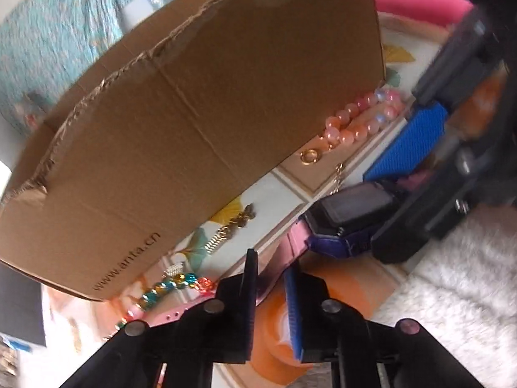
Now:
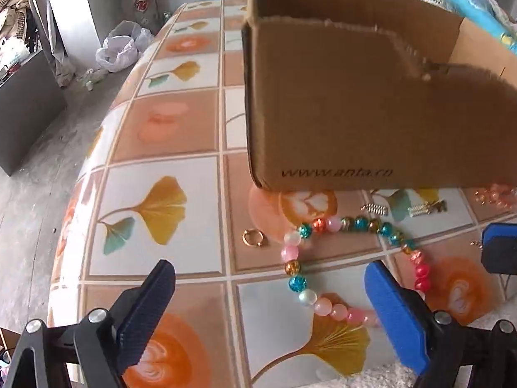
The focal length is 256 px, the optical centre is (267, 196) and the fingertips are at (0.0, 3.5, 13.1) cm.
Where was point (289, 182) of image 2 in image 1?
[111, 287]
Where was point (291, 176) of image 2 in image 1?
[106, 283]
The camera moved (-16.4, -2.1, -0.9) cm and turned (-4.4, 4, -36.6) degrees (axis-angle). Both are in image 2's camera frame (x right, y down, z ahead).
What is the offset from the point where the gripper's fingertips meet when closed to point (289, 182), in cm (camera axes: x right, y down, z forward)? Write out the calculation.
Same point in image 1: (111, 287)
Lens distortion: too large to triangulate
Depth ≈ 16.3 cm
Right of the camera = (x - centre x) * depth / focal length = (289 - 267) * 16.3 / 256 = 1.4 cm
Down from the camera = (y - centre y) * depth / focal length = (182 - 196) * 16.3 / 256 = -0.9 cm
From the fingertips = (right, down, depth) - fingertips = (1.4, -0.9, 16.3) - (0.0, 3.5, 13.1) = (1.4, -4.4, 3.2) cm
Between the fingers? no
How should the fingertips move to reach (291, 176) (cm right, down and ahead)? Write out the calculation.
Same point in image 1: (106, 283)
Lens distortion: too large to triangulate
Depth ≈ 15.7 cm
Right of the camera = (x - centre x) * depth / focal length = (291 - 267) * 15.7 / 256 = 1.5 cm
Down from the camera = (y - centre y) * depth / focal length = (176 - 196) * 15.7 / 256 = -1.2 cm
From the fingertips = (right, down, depth) - fingertips = (1.5, -1.2, 15.7) - (0.0, 3.5, 13.1) = (1.5, -4.7, 2.6) cm
Between the fingers? no
